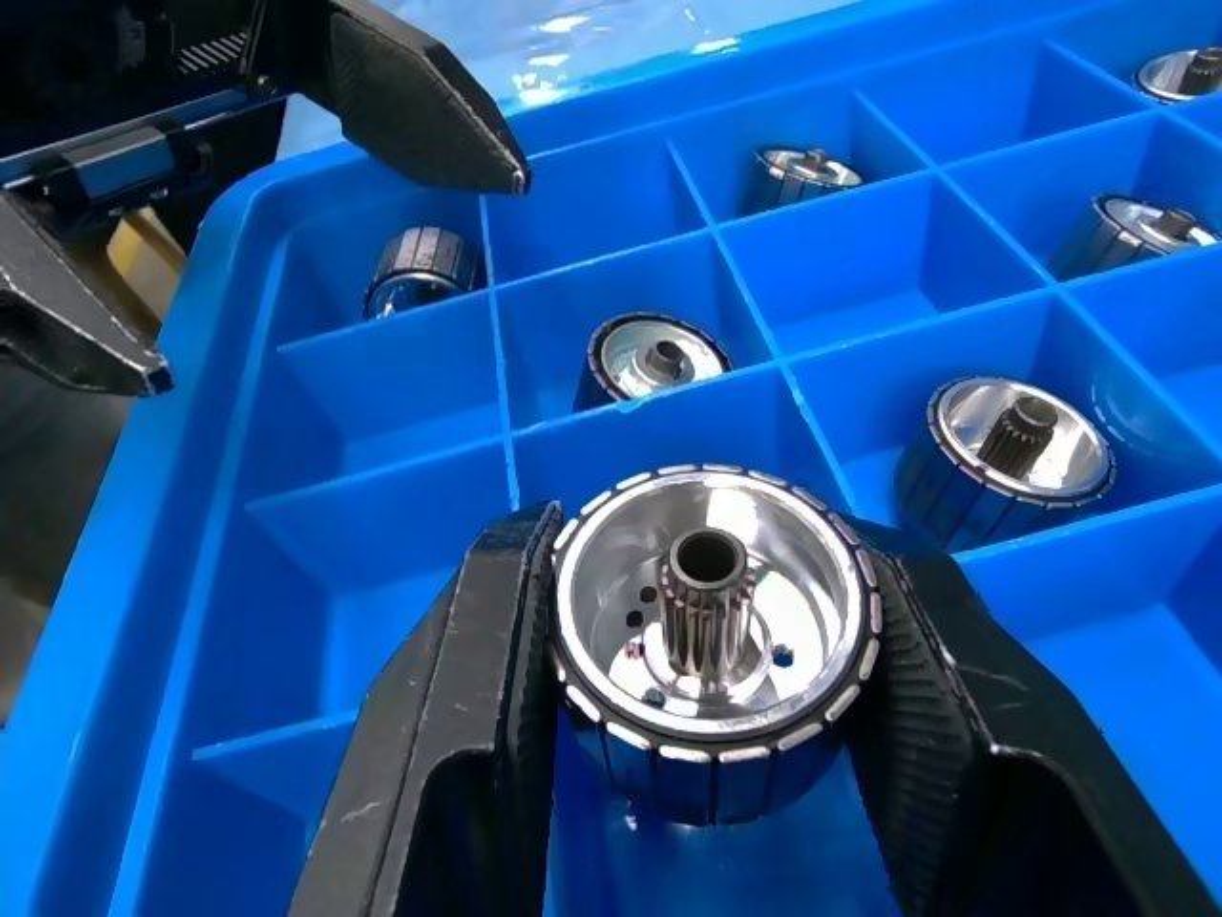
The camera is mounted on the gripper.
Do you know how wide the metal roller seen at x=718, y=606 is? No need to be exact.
34 millimetres
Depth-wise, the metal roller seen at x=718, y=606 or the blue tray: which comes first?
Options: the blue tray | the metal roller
the metal roller
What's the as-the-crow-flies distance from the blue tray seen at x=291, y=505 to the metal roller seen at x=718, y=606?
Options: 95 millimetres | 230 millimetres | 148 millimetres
95 millimetres
